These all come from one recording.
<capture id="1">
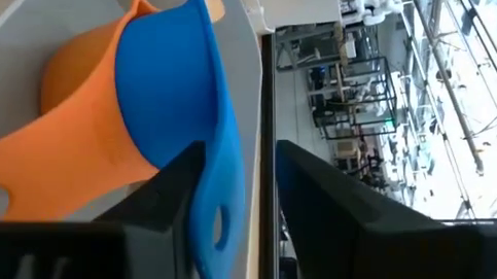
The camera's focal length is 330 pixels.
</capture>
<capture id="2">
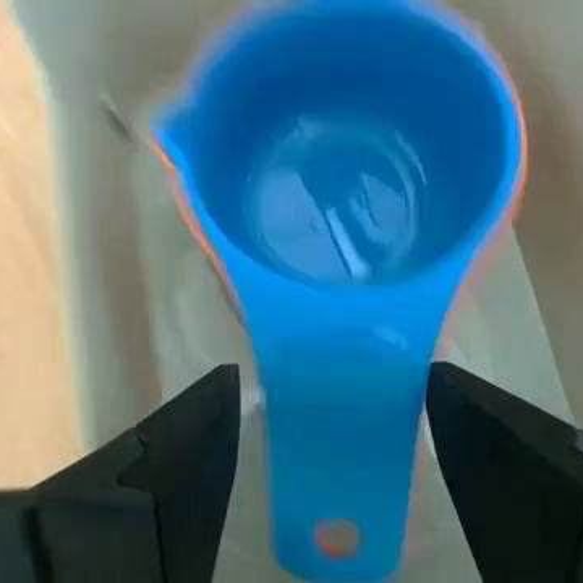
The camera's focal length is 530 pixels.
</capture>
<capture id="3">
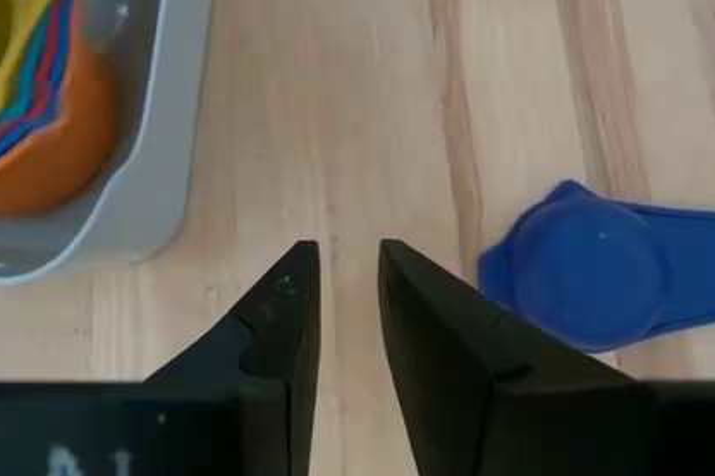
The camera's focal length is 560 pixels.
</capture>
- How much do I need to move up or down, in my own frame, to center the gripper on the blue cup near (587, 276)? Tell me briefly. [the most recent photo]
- 0.03 m down relative to the gripper axis.
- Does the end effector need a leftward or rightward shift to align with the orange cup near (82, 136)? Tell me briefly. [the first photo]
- left
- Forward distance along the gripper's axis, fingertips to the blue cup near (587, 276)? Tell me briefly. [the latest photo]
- Approximately 0.05 m.
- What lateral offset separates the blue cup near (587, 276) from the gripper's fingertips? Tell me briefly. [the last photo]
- Maybe 0.08 m to the right.
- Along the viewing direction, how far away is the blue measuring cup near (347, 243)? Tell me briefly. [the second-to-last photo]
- Looks like 0.14 m.
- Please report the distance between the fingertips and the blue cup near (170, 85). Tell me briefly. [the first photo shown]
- About 0.03 m from the blue cup near (170, 85).
